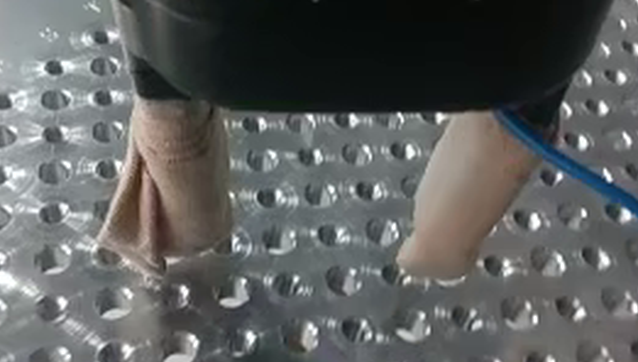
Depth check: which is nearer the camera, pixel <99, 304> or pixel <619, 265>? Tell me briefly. Looking at pixel <99, 304> and pixel <619, 265>, the camera sits closer to pixel <99, 304>.
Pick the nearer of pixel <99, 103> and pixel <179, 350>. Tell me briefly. Of pixel <179, 350> and pixel <99, 103>, the one nearer the lens is pixel <179, 350>.
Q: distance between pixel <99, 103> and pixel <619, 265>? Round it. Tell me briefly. Straight-line distance, pixel <99, 103> to pixel <619, 265>: 15cm.
